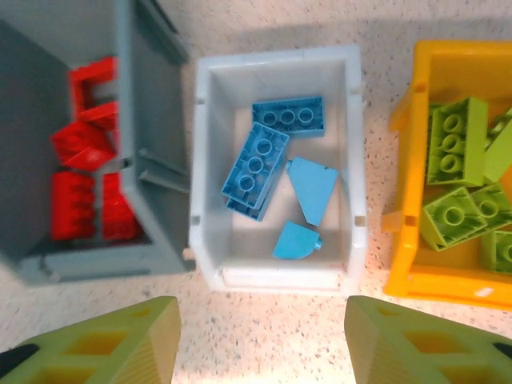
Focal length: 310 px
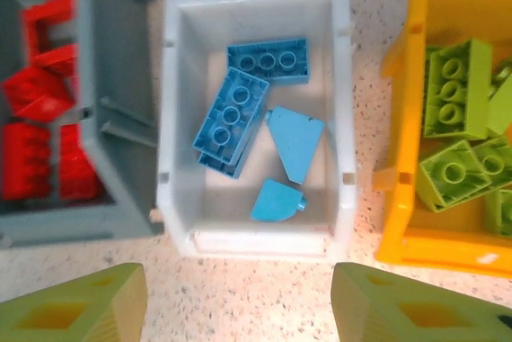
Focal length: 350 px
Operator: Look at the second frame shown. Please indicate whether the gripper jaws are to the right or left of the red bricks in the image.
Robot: right
